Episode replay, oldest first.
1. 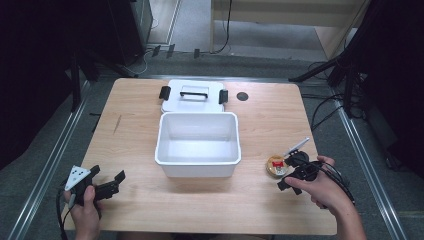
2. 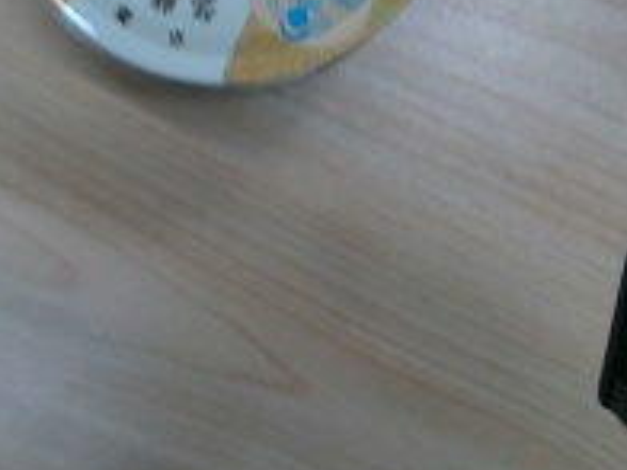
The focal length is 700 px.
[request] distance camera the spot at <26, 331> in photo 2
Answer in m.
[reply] Roughly 0.128 meters.
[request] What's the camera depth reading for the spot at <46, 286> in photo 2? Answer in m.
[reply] Roughly 0.126 meters.
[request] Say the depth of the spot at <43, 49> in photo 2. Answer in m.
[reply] Roughly 0.117 meters.
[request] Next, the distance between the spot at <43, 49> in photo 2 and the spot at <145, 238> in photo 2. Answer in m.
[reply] Roughly 0.039 meters.
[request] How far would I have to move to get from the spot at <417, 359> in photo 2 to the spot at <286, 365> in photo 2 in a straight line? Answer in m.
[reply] Roughly 0.026 meters.
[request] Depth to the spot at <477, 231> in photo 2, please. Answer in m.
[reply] Roughly 0.140 meters.
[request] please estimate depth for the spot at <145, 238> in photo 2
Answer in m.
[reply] Roughly 0.128 meters.
